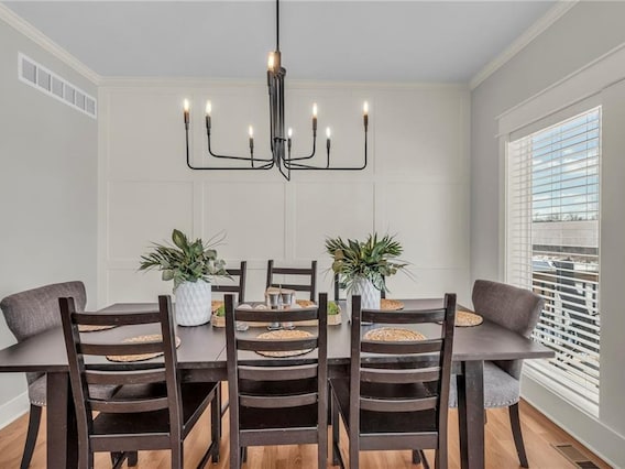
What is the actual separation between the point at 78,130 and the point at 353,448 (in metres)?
3.29

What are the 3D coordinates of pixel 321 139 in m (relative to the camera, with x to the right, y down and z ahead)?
(0.09, -0.90, 3.58)

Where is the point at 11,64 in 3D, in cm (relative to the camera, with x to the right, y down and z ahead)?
(-200, -113, 254)

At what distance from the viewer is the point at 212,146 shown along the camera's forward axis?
3.58 meters

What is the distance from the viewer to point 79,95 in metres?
3.27

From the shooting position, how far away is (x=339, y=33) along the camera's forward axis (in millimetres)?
2685

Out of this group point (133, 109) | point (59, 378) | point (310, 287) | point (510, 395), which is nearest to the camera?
point (59, 378)

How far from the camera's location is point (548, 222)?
2.60 metres

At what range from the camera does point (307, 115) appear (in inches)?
142

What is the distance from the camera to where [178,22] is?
2.57 meters

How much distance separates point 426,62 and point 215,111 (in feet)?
6.33

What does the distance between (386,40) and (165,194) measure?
233 cm

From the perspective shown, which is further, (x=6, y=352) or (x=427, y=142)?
(x=427, y=142)

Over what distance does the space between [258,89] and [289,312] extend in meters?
2.75

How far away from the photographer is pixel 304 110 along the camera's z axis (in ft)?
11.8

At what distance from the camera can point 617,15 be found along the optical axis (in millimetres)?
1941

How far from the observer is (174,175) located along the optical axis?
357 cm

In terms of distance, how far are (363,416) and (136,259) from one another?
2.75 metres

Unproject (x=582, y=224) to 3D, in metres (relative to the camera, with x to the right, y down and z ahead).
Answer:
(1.63, -0.06, 2.26)

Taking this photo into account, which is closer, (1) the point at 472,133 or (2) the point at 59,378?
(2) the point at 59,378

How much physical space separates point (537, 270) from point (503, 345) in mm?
1367

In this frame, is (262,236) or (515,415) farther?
(262,236)

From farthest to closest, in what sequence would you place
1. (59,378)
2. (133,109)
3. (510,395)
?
(133,109) > (510,395) > (59,378)
